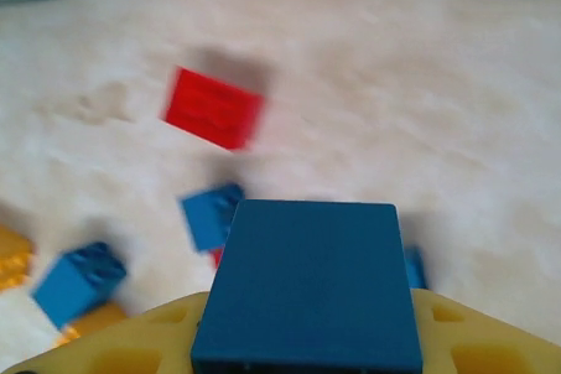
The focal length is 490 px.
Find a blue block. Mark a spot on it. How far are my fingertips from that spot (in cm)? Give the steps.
Where the fingertips would meet: at (308, 319), depth ≈ 9.3 cm
Blue block: at (306, 339), depth ≈ 7.0 cm
Ahead = object depth - fingertip depth = 7.0 - 9.3 = -2.3 cm
Right of the fingertips ≈ 0.0 cm
Down from the fingertips ≈ -0.6 cm
Straight-line distance = sqrt(ahead^2 + right^2 + down^2) = sqrt((-2.3)^2 + 0.0^2 + (-0.6)^2) = 2.4 cm
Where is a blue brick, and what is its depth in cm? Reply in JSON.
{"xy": [209, 209], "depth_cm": 25.3}
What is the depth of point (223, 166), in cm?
28.4
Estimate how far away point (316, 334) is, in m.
0.071
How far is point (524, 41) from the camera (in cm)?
23.3
